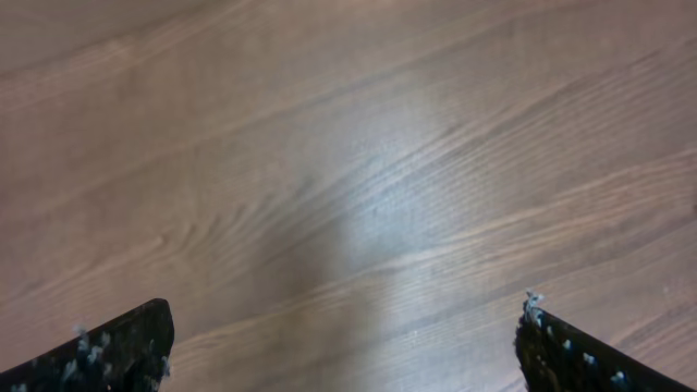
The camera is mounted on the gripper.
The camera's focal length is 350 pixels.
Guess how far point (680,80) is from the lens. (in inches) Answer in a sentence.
From where the picture was taken, point (680,80) is about 16.7 in away.
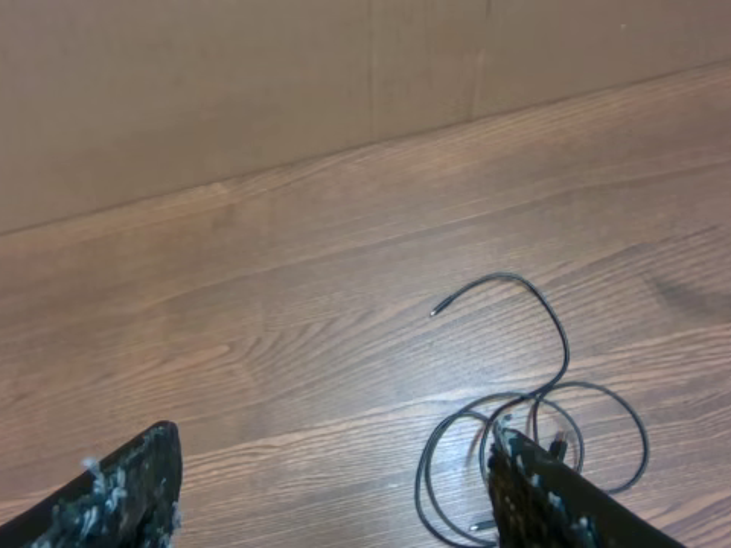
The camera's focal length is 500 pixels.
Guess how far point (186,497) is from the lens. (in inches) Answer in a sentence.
From where the picture was taken, point (186,497) is about 21.0 in away.
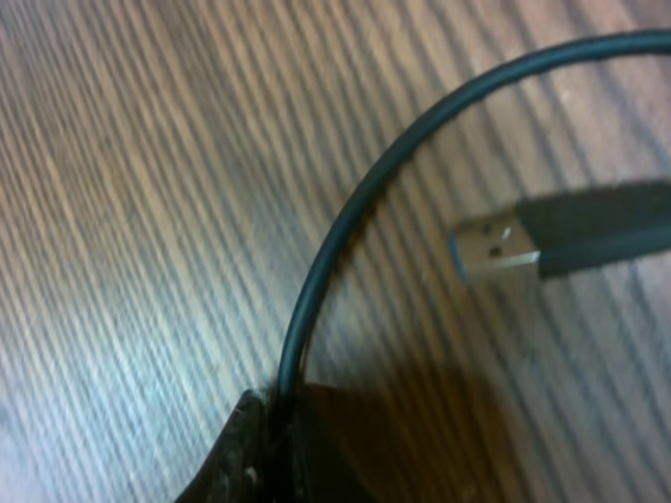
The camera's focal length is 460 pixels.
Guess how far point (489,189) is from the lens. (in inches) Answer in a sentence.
From where the picture was taken, point (489,189) is about 3.6 in away.
